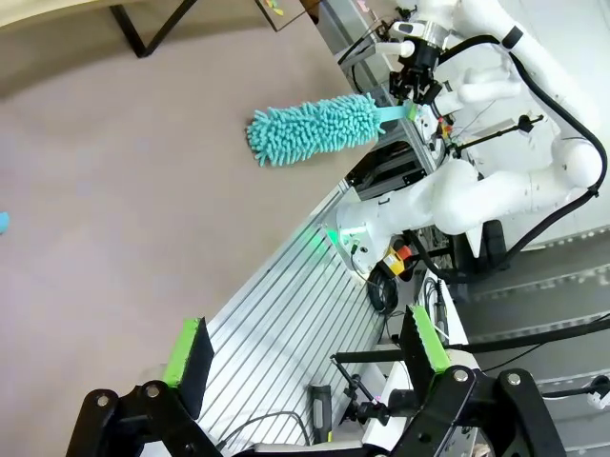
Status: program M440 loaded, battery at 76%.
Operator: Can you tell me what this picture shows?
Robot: A camera view over a beige surface shows a fluffy turquoise duster near a white robot arm, with black and green gripper fingers along the bottom edge.
Operator: Does the surface at <158, 69> fall at a range of less than 34 cm from the camera? Write 1 for yes and 0 for no.
Robot: 0
Operator: how far away is the duster at <315, 129> from the camera in this shot
Round it. Answer in a sentence.
Robot: The z-distance from the camera to the duster at <315, 129> is 61 cm.
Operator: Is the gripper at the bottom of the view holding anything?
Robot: No, its fingers are open and empty.
Operator: depth from camera for the surface at <572, 296>
Round it. Tell me briefly.
Robot: The surface at <572, 296> sits 215 cm from the camera.
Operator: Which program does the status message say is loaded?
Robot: M440
